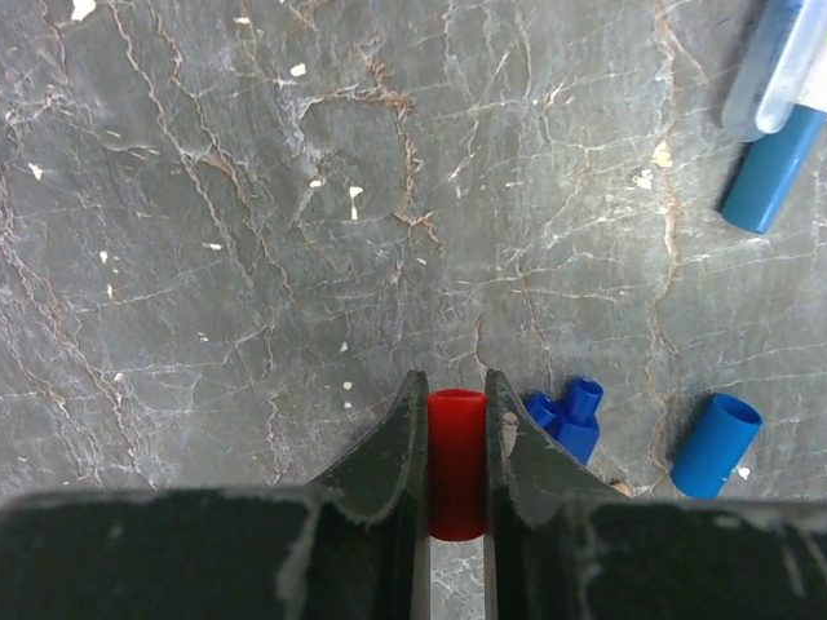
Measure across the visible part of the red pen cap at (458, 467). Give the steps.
True span ~ 3.1 cm
Edges: (458, 389), (458, 540)
Apparent span = 540 - 389 = 151 px
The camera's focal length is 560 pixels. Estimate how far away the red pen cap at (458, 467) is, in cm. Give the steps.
Depth = focal length * true span / apparent span = 560 * 3.1 / 151 = 11.5 cm
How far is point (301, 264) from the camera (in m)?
0.155
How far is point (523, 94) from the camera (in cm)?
13.4
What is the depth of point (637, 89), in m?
0.133
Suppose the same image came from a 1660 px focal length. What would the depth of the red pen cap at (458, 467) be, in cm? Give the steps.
Depth = focal length * true span / apparent span = 1660 * 3.1 / 151 = 34.1 cm
